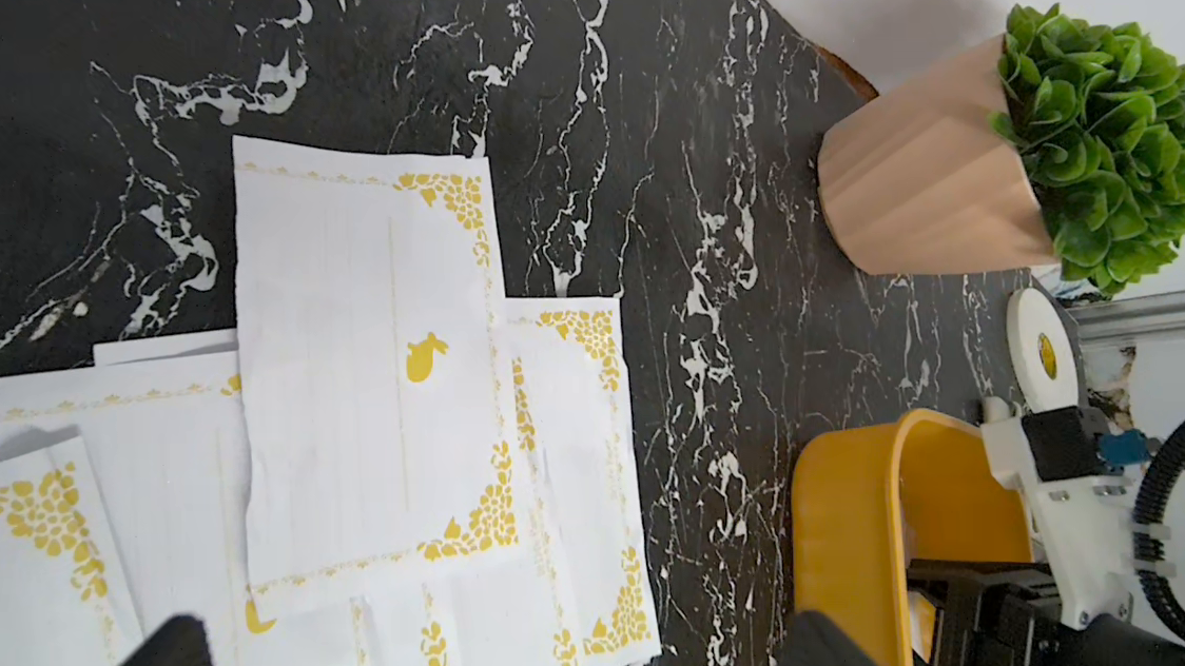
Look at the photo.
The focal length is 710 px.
Operator: Determine whether the stationery paper at [370, 299] is narrower than 4 centimeters.
Robot: no
Operator: What's the camera's distance to the stationery paper at [370, 299]? Answer in a sentence.
Robot: The distance between the lens and the stationery paper at [370, 299] is 25.2 centimeters.
